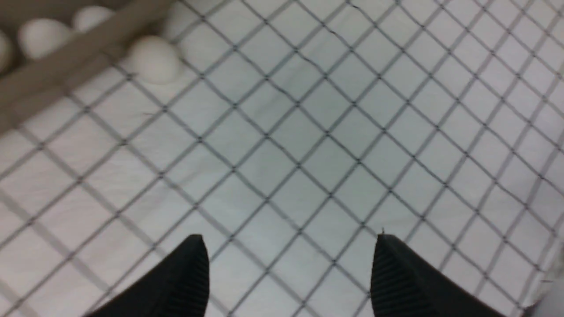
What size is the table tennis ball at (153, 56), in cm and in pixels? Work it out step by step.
Physical span ≈ 4.2 cm
Endpoints: (147, 36), (163, 83)
Span in the image = √((163 − 147)² + (83 − 36)²) = 50 px
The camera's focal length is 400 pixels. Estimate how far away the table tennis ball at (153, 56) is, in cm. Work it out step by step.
Distance from the camera = focal length × physical span / span in the image = 400 × 4.2 / 50 = 33.6 cm
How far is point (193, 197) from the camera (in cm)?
33.6
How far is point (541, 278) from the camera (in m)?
0.400
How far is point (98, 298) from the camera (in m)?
0.299
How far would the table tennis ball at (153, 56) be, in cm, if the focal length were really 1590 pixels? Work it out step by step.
Distance from the camera = focal length × physical span / span in the image = 1590 × 4.2 / 50 = 133.6 cm
